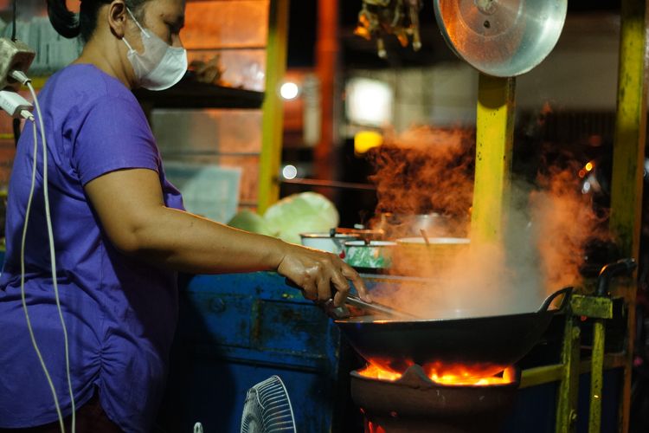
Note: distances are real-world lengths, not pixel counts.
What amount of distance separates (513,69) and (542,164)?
5.74ft

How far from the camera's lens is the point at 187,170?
5527 mm

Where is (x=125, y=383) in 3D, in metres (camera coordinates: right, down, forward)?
(-0.55, 0.46, 2.04)

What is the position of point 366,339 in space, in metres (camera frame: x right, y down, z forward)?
(0.12, 0.35, 2.10)

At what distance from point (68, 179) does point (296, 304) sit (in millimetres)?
1284

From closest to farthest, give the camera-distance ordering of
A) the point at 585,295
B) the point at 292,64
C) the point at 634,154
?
1. the point at 585,295
2. the point at 634,154
3. the point at 292,64

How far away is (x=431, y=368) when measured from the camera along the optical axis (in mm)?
2076

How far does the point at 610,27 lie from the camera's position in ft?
37.2

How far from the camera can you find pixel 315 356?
2.94m

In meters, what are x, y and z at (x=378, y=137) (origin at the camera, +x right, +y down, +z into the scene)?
(1.05, -1.54, 14.44)

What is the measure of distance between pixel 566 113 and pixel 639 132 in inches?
375

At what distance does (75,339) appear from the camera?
201 centimetres

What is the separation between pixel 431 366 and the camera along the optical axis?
6.80 ft

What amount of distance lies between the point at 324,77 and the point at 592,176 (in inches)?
271

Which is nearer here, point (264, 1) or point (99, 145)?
point (99, 145)

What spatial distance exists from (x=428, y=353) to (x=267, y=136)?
3478mm

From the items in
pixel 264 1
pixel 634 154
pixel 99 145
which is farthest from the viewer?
pixel 264 1

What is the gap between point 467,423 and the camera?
2.05 m

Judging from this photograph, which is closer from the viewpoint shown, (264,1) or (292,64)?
(264,1)

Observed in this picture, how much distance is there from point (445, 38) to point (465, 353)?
3.63 feet

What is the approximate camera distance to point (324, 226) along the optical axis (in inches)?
165

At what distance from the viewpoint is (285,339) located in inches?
119
